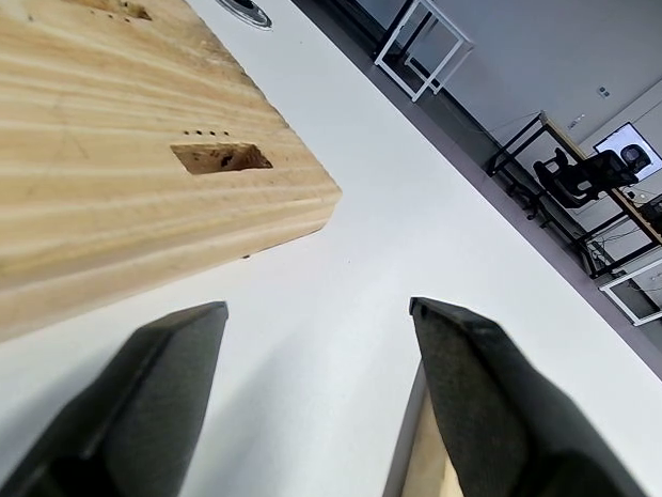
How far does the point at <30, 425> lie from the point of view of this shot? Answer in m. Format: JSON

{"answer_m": 0.081}

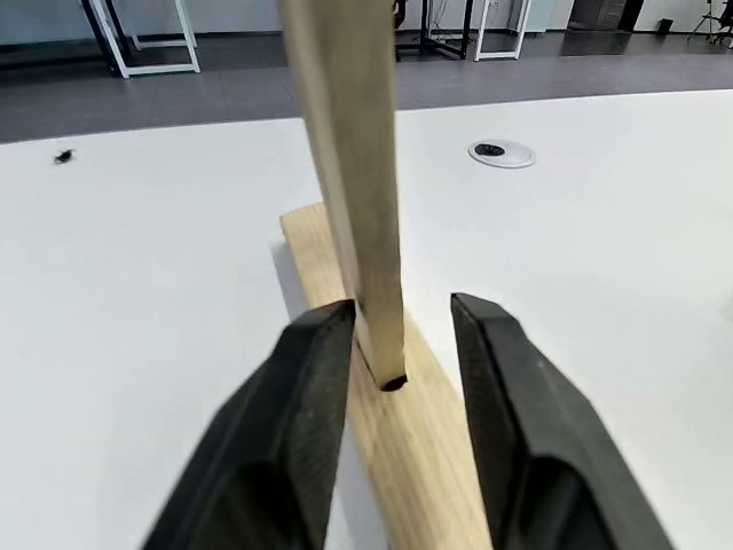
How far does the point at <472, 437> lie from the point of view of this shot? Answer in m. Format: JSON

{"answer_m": 0.081}

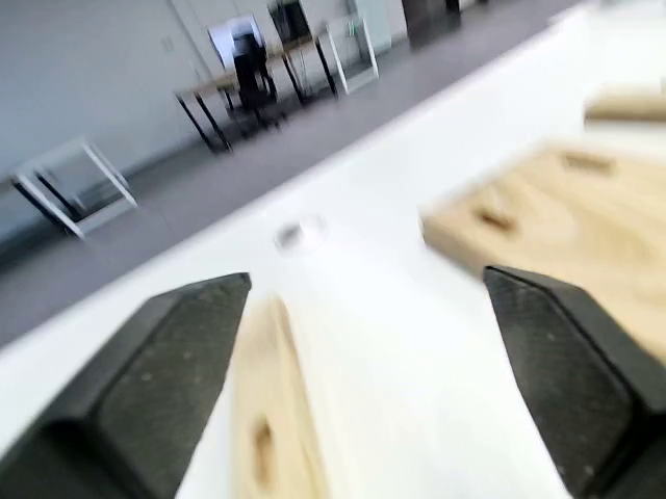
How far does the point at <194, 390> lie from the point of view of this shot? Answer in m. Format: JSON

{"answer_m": 0.068}

